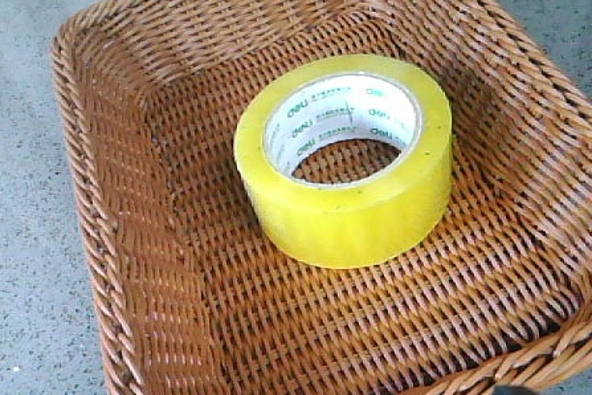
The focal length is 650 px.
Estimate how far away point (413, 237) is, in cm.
33.3
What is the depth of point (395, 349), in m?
0.31
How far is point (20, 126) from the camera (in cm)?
47.3
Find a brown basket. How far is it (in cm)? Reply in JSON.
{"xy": [265, 371], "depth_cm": 31.4}
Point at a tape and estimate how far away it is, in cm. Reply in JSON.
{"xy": [359, 223], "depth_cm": 30.6}
